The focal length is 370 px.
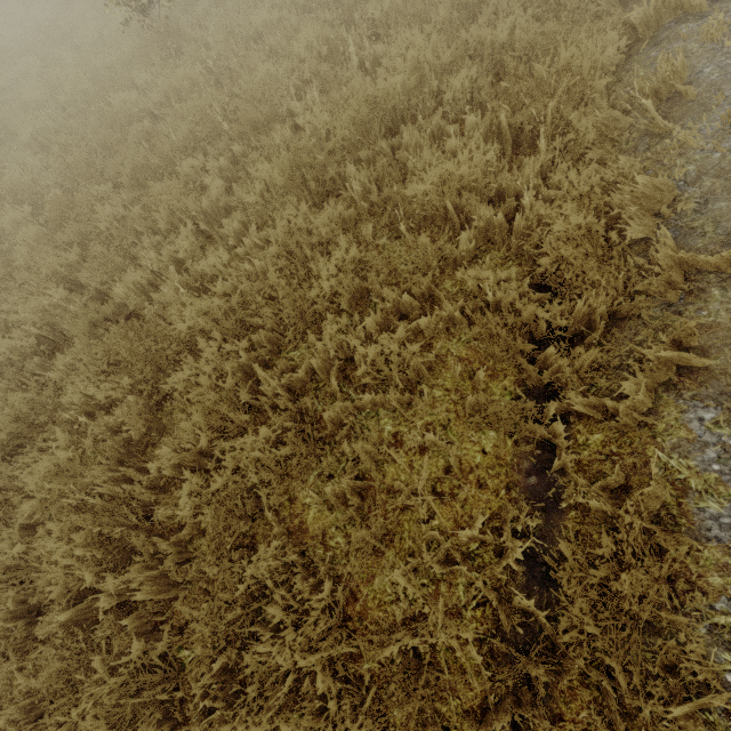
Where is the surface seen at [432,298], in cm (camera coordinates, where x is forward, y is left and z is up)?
(342, -62, 62)

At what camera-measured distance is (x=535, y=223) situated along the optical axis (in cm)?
302

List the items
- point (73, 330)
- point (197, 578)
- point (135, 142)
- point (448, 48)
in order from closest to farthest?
point (197, 578) < point (73, 330) < point (448, 48) < point (135, 142)

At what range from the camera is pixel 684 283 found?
8.32 feet

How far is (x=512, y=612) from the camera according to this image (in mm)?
2205

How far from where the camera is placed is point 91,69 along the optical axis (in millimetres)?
7855

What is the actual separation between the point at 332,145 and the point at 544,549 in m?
4.34

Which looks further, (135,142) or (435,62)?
(135,142)

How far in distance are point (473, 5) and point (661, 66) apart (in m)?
2.46

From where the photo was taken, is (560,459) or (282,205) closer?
(560,459)

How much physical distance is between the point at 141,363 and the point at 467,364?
3050 mm

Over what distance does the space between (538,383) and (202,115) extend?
18.6ft

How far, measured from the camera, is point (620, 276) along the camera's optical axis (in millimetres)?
2490

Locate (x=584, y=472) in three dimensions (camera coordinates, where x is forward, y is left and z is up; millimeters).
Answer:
(2479, -1483, -724)

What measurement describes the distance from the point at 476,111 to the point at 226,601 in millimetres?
5461

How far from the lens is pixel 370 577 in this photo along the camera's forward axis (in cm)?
258

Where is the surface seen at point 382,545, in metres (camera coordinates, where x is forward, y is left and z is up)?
(2.59, -0.12, -1.27)

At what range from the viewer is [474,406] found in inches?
110

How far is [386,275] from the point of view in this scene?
348cm

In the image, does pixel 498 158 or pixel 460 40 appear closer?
pixel 498 158

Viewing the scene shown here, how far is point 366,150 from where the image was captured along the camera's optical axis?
4352 millimetres

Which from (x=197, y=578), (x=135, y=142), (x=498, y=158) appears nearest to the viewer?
(x=197, y=578)

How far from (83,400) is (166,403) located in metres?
0.84
